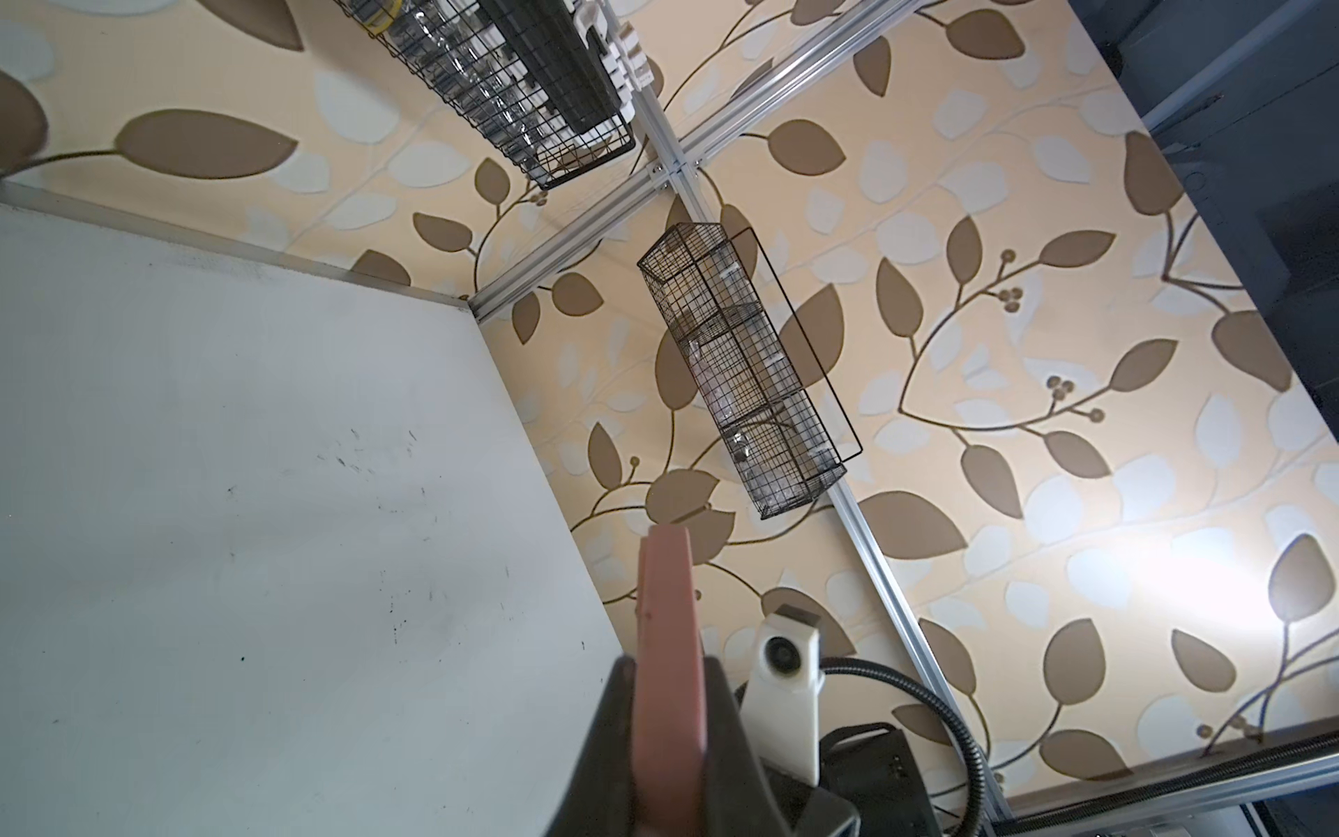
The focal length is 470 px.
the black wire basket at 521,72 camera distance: 289 mm
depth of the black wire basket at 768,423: 676 mm
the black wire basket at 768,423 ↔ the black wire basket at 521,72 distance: 498 mm
